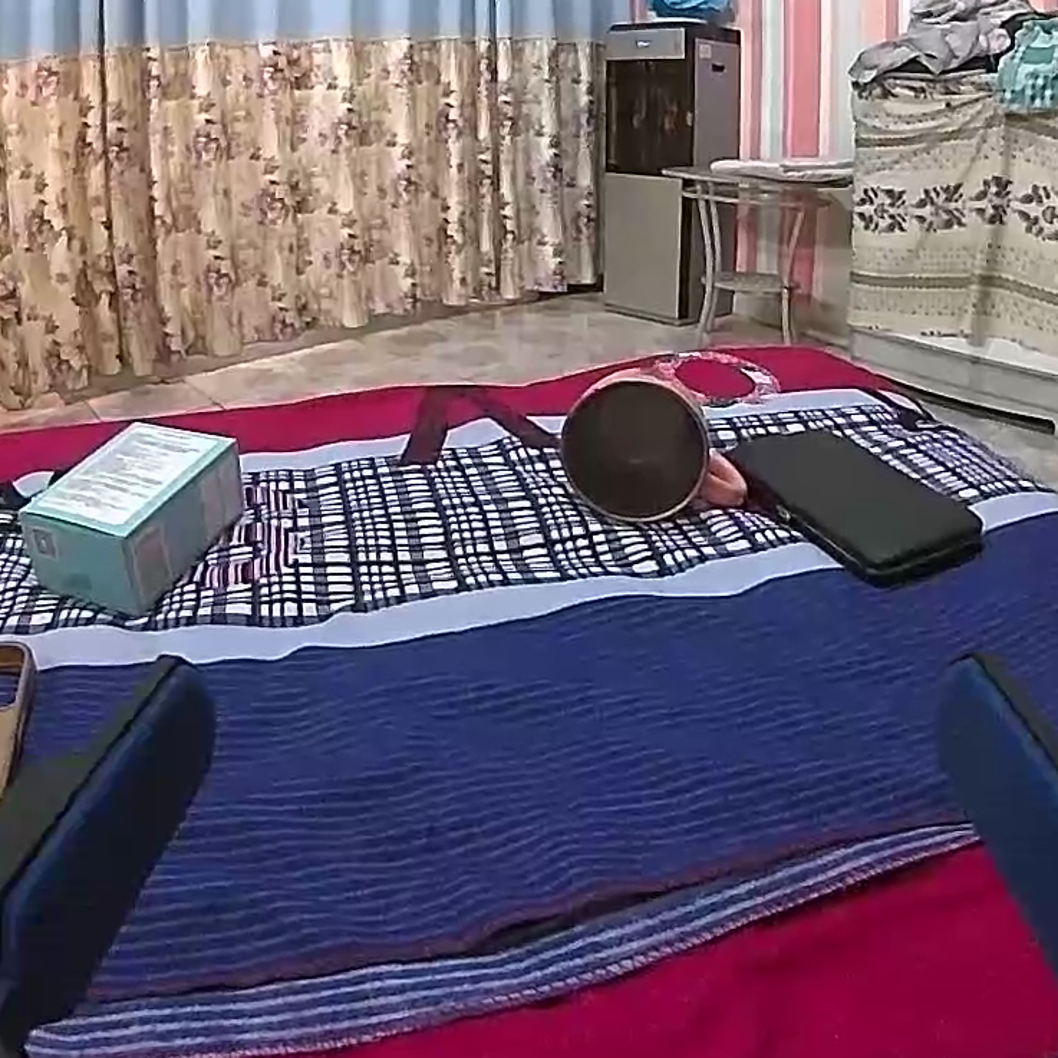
(1) Is it false that the teal box near (128, 516) sits right of the photo's centre?
Solution: yes
(2) Which half of the picture (right or left) would you mask so that the teal box near (128, 516) disappears?
Solution: left
